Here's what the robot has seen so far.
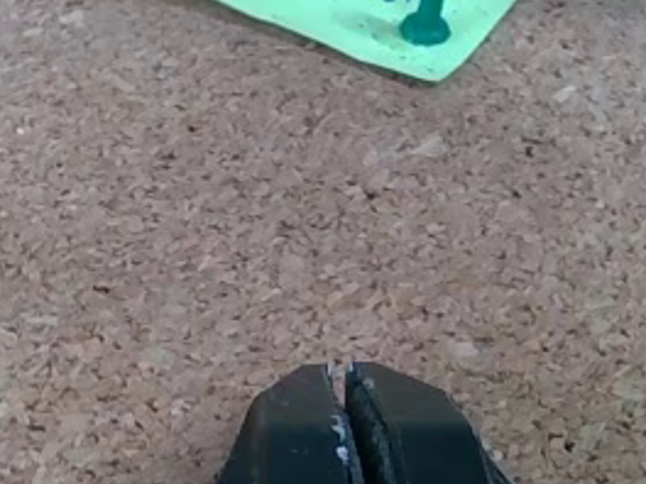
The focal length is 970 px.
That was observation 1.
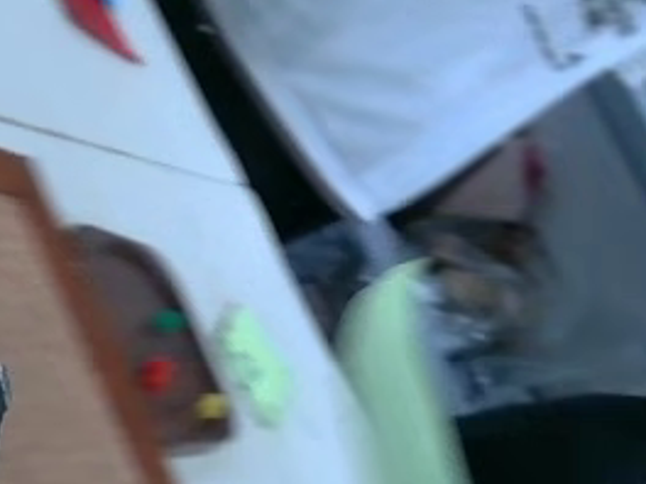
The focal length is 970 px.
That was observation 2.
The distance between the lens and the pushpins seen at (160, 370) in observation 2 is 336 mm.
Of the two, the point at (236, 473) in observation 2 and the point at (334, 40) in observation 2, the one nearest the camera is the point at (236, 473) in observation 2.
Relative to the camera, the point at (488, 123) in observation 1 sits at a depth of 144 mm.
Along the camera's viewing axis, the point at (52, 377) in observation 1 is 107 mm out.
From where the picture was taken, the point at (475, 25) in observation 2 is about 1015 mm away.
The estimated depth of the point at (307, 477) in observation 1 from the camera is 78 mm.
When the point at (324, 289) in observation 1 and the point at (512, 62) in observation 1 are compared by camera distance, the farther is the point at (512, 62) in observation 1.
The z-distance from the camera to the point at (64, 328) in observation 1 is 112 mm.
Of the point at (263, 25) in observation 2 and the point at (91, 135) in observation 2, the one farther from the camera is the point at (263, 25) in observation 2.
